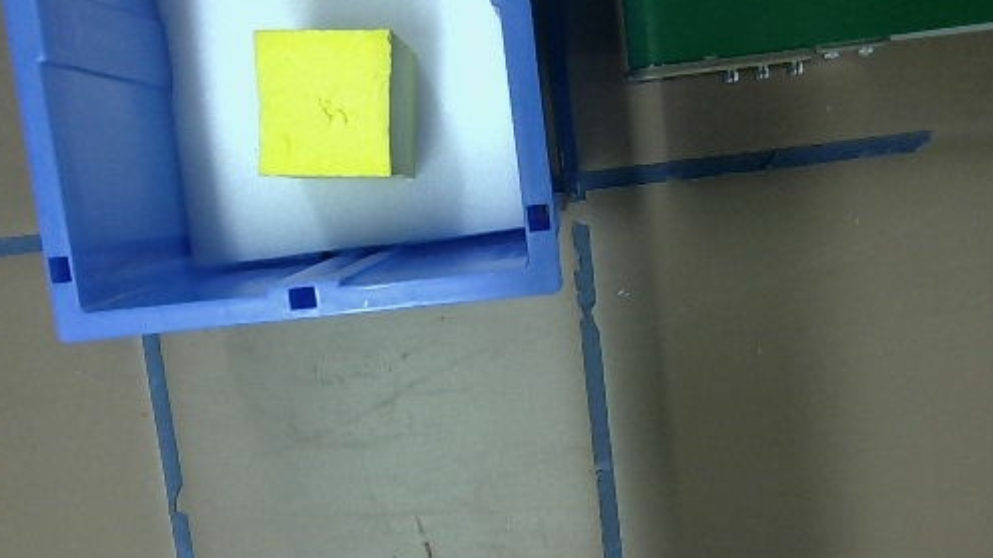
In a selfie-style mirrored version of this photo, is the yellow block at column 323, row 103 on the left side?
no
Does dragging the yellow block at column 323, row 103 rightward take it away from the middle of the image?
no
